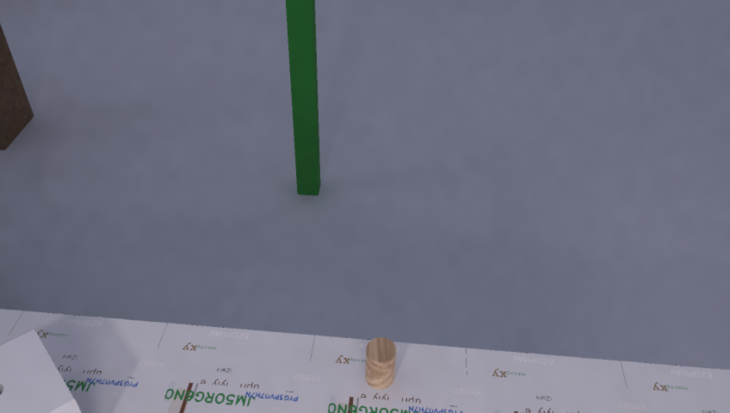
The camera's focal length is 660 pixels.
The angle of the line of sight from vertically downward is 49°.
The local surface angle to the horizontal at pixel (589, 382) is 0°.
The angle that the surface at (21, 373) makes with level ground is 0°.
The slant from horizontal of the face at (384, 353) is 0°.
